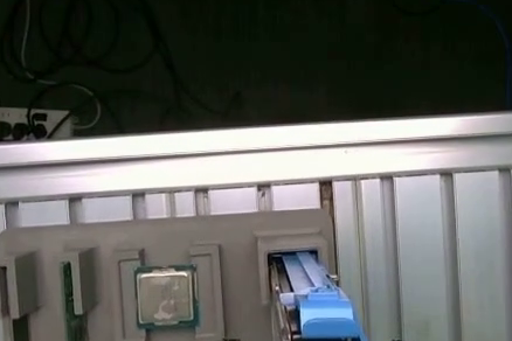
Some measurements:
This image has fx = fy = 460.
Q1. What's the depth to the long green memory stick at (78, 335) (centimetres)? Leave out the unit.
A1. 26.8

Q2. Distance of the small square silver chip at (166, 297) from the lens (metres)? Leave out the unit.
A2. 0.273

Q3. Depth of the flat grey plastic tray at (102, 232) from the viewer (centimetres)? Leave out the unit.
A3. 28.2

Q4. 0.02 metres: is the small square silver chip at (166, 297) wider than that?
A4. yep

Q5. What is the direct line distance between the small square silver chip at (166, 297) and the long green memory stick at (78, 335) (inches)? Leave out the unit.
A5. 2.2

